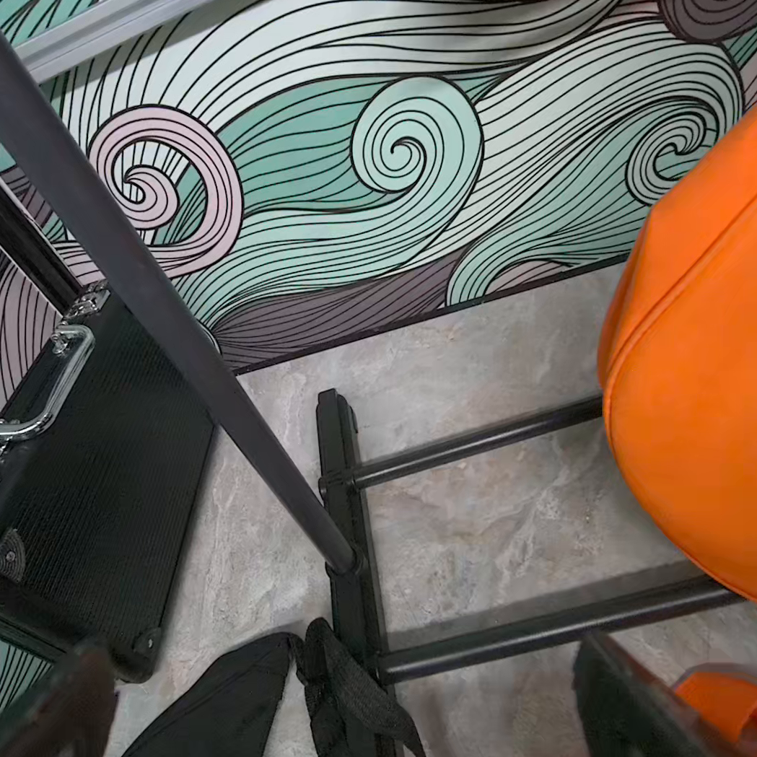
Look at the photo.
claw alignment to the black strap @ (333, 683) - Left: 0 inches / down: 10 inches.
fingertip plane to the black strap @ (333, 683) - 6 inches.
